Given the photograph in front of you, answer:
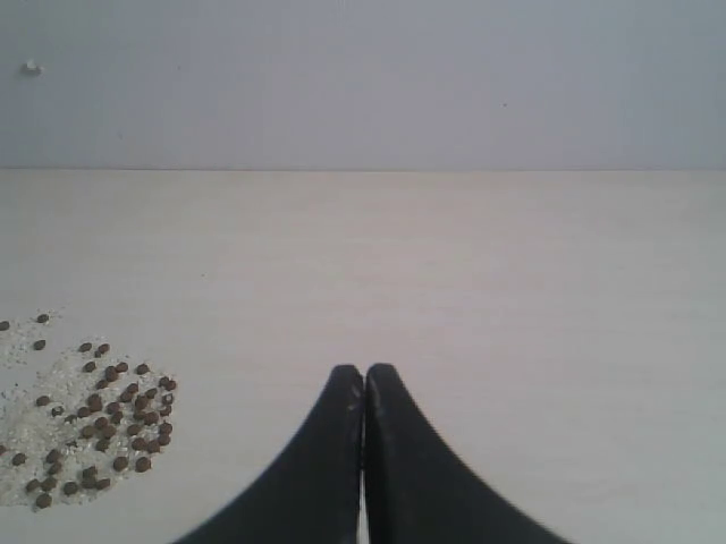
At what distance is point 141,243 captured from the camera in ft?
1.809

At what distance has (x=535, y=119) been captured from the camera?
24.34 inches

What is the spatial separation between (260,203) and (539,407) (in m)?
0.373

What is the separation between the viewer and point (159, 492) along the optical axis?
31.8 centimetres

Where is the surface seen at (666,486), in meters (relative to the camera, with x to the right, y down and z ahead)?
(0.168, 0.130, 0.311)

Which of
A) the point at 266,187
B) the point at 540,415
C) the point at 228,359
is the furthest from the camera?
the point at 266,187

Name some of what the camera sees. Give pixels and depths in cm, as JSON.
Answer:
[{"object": "beans", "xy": [100, 419], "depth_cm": 36.5}]

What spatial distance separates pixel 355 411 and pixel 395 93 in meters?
0.562

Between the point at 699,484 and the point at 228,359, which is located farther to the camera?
the point at 228,359

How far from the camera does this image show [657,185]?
61.9cm

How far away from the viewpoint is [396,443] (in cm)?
8.5

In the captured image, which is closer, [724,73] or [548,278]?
[548,278]

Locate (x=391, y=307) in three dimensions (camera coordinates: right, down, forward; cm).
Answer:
(2.5, 4.6, 45.2)

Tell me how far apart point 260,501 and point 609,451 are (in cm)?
31.7

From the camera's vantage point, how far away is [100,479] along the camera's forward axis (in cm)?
32.8

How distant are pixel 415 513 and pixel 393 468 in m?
0.012

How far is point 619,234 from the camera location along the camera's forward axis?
1.755 feet

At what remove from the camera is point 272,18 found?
0.587 meters
